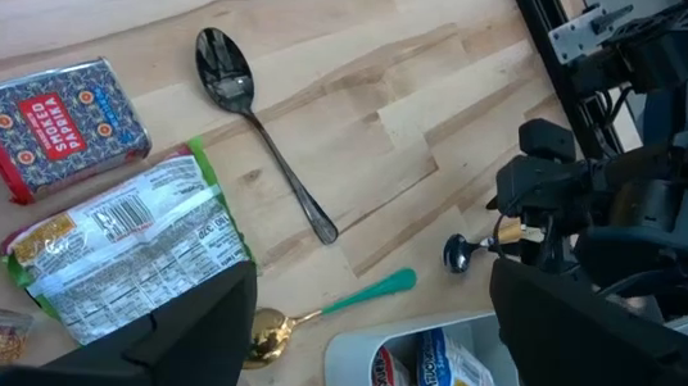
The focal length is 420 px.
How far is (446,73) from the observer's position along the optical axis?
1.620ft

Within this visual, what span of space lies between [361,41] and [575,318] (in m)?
0.40

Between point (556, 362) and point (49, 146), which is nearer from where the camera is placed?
point (556, 362)

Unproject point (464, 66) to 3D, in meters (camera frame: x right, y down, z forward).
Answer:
(0.147, -0.155, 0.514)

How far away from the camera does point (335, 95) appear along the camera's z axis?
0.41 meters

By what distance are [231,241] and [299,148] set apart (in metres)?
0.12

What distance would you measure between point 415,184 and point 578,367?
0.37 m

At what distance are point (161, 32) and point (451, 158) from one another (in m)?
0.32

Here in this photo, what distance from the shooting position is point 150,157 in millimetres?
310

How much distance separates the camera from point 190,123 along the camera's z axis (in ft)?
1.08

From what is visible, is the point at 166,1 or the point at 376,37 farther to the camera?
the point at 376,37

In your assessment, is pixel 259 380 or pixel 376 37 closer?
pixel 259 380

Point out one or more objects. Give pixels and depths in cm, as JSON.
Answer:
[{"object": "green-edged food packet", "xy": [122, 251], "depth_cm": 25.2}, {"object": "red tin", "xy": [51, 123], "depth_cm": 24.2}]

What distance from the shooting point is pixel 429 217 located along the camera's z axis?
1.452 ft

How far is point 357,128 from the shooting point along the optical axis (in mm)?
414

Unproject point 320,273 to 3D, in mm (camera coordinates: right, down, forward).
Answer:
(-21, 71, 366)

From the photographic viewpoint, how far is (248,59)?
0.36 metres

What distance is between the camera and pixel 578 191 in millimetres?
364
